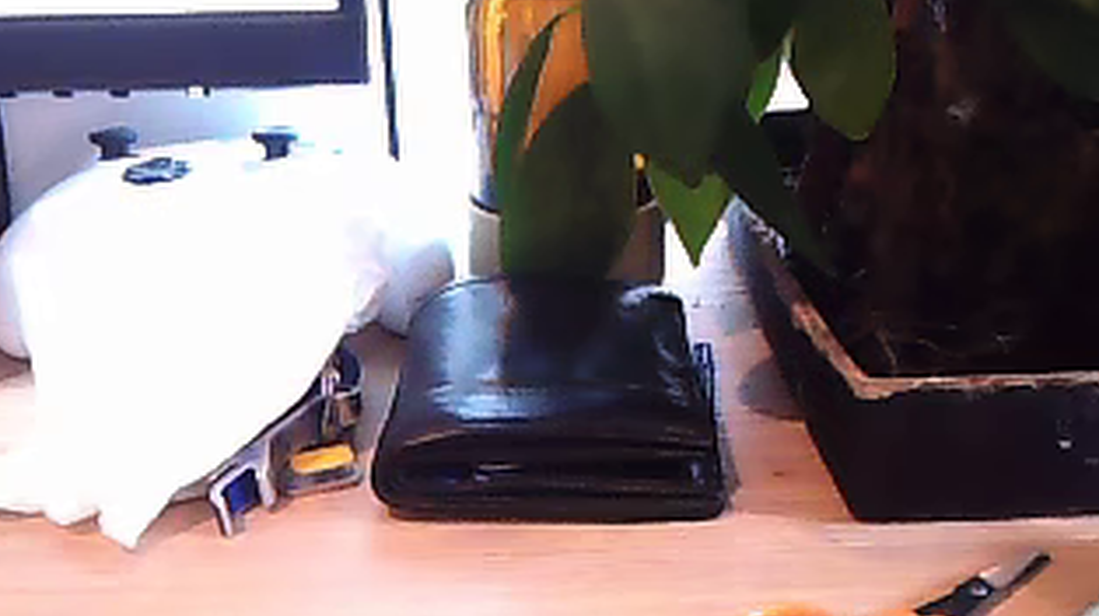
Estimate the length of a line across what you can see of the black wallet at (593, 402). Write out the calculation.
Actual span ~ 9.0 cm
Opposite edges: (392, 397), (717, 406)
Span in pixels = sqrt((717 - 392)**2 + (406 - 397)**2) = 325 px
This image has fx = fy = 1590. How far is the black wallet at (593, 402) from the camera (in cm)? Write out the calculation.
Depth = focal length * actual span / span in pixels = 1590 * 9.0 / 325 = 44.0 cm
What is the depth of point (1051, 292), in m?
0.452
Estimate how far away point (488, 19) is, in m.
0.477
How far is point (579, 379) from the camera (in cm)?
44.0
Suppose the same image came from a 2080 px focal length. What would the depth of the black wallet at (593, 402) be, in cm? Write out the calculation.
Depth = focal length * actual span / span in pixels = 2080 * 9.0 / 325 = 57.6 cm
